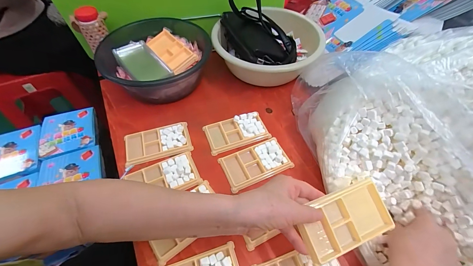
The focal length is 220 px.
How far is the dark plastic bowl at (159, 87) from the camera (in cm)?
56.8
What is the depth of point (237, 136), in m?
0.49
